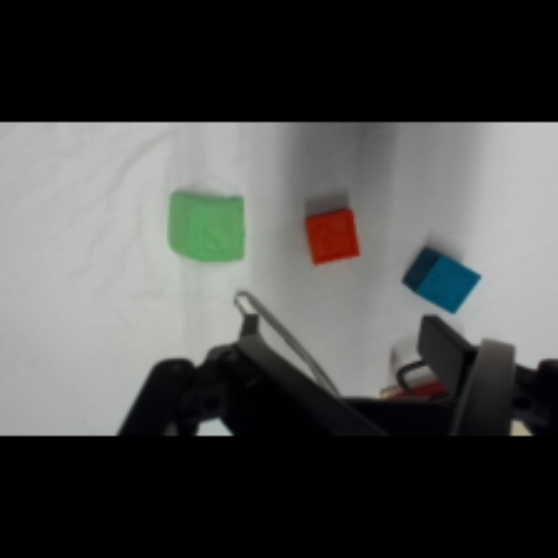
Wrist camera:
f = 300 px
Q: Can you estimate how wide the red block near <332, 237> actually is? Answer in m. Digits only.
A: 0.056
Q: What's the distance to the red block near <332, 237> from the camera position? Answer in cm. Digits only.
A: 36.1
